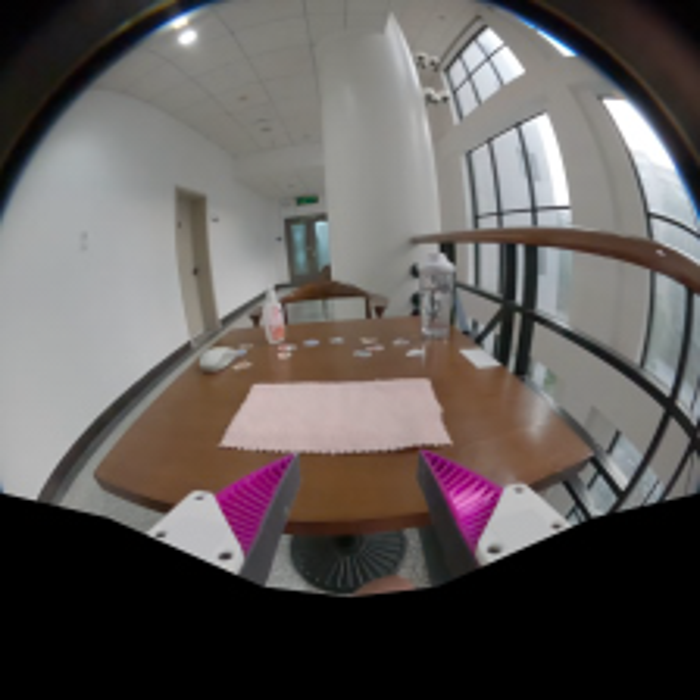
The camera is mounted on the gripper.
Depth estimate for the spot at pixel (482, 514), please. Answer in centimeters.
7.7 cm

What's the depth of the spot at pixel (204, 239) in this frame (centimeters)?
347.6 cm

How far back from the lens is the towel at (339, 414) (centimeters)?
38.7 cm

